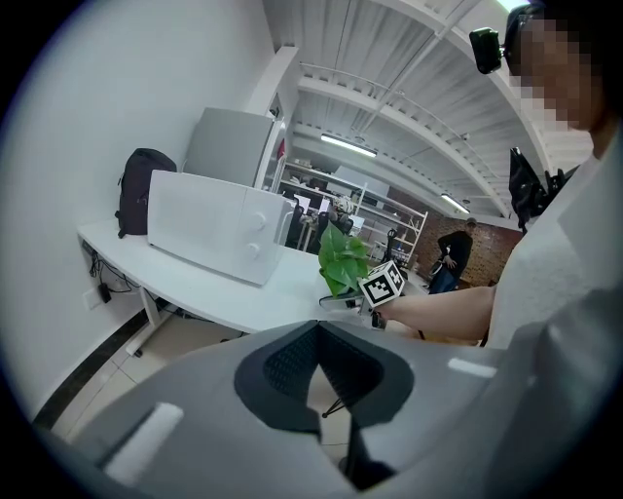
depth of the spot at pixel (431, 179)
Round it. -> Estimated at 11 feet.
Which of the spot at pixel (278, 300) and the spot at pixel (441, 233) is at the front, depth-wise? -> The spot at pixel (278, 300).
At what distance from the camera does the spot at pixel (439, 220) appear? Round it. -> About 14 feet.
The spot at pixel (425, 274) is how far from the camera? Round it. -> It's roughly 15 feet from the lens.
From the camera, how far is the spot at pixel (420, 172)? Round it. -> It's 10 feet away.
